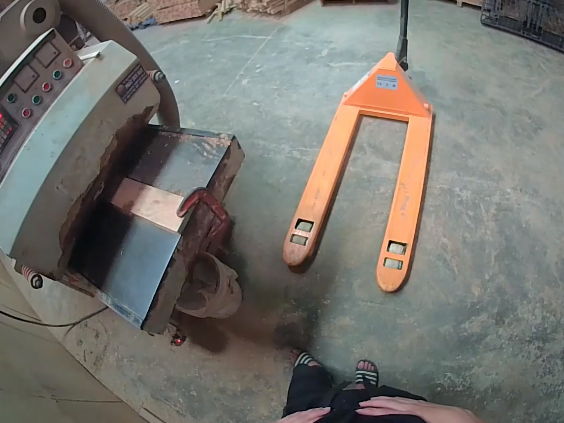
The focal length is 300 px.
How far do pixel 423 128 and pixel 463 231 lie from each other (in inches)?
30.57

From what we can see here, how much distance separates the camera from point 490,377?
45.39 inches

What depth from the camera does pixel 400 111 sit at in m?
1.952

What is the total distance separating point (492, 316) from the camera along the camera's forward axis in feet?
4.236

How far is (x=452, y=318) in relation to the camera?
4.469 feet

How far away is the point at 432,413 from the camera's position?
1.246ft

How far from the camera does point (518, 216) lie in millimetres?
1490

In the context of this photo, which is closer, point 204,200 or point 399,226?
point 204,200

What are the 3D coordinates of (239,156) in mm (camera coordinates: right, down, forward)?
(-152, -190, 1048)

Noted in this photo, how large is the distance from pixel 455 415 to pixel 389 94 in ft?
6.576

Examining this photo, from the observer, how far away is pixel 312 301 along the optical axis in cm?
158.9

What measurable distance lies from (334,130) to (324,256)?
2.981 ft

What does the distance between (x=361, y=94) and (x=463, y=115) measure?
0.852 m

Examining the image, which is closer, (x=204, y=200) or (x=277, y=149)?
(x=204, y=200)

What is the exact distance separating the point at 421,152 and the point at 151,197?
1580 mm

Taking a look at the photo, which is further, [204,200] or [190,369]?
[190,369]

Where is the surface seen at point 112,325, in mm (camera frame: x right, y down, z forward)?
(-1260, 844, 1847)

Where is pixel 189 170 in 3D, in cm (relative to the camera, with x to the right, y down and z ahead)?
(-30.8, -13.0, 95.8)

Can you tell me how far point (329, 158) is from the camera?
1926 millimetres

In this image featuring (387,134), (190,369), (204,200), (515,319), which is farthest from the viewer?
(387,134)

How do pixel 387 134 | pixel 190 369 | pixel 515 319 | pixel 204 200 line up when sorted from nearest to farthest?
pixel 204 200 < pixel 515 319 < pixel 190 369 < pixel 387 134

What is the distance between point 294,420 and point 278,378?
112.3 cm

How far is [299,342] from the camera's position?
151.3 cm
